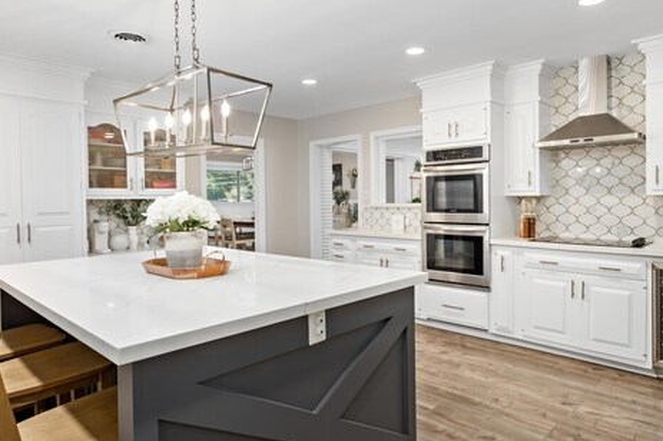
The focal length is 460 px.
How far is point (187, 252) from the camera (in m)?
2.248
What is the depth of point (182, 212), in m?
2.279
